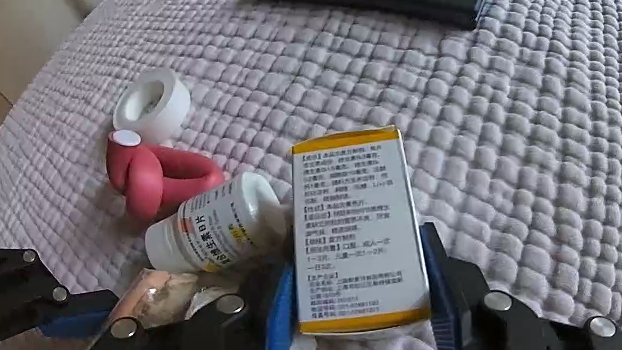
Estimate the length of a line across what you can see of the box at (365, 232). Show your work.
Real size ≈ 3.3 cm
Edges: (294, 237), (417, 229)
Size in the image = sqrt((417 - 294)^2 + (237 - 229)^2) = 123 px
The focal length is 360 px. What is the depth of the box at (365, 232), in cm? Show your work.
Depth = focal length * real size / size in the image = 360 * 3.3 / 123 = 9.7 cm
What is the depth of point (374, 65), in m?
0.181
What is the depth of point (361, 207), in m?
0.097
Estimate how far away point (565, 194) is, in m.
0.129
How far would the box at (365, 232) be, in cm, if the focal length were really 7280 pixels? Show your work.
Depth = focal length * real size / size in the image = 7280 * 3.3 / 123 = 195.3 cm
